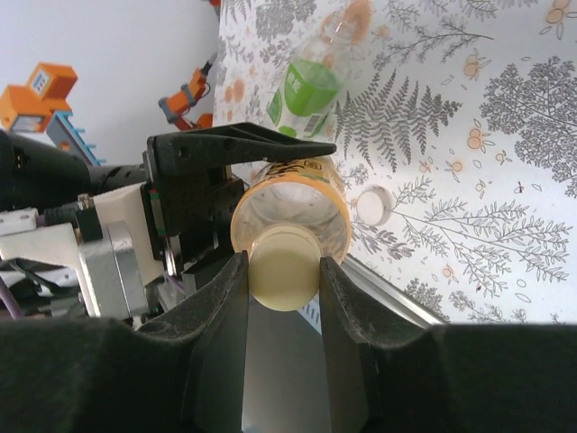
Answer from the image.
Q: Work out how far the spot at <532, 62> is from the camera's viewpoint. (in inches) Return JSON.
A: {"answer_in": 10.0}
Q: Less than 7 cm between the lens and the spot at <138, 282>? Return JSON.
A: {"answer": false}
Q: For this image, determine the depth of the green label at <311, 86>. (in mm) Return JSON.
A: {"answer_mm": 383}
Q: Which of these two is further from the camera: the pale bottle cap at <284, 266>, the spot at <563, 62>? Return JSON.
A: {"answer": "spot at <563, 62>"}
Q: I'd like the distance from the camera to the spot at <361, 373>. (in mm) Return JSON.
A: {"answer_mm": 68}
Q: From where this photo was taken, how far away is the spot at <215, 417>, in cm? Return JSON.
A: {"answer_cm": 8.3}
